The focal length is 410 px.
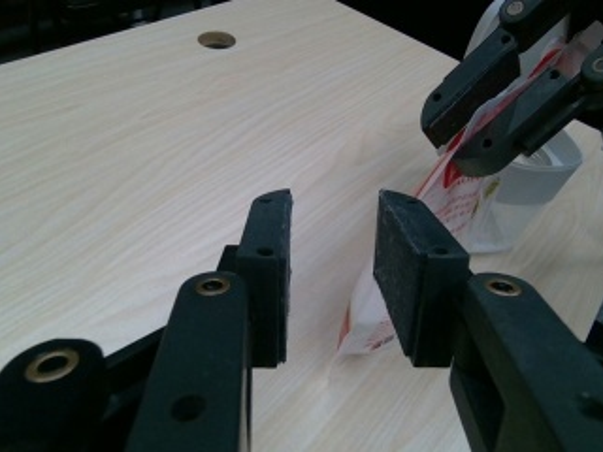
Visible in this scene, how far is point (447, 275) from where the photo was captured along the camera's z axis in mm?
78

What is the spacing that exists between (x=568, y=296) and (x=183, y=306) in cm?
36.0

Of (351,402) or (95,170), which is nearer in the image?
(351,402)

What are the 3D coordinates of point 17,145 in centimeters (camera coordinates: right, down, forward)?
(-25.5, -7.2, 36.8)

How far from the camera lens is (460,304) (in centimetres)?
7.8

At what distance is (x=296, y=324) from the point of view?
0.951 feet

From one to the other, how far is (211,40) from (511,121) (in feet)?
1.622

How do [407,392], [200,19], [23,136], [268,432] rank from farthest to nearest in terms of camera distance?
[200,19] → [23,136] → [407,392] → [268,432]

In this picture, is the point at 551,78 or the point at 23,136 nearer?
the point at 551,78

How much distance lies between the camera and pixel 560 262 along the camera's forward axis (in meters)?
0.358

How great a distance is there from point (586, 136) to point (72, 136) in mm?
577

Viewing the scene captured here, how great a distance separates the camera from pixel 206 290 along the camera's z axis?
2.98 inches

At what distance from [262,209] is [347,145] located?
336 millimetres

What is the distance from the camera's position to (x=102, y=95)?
1.409 ft

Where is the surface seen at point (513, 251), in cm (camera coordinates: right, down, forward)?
(18.8, 2.3, 35.9)

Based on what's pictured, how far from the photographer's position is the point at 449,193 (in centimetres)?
15.8

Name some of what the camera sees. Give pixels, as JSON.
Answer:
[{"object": "bag", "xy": [462, 202]}]

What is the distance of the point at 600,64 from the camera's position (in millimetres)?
117
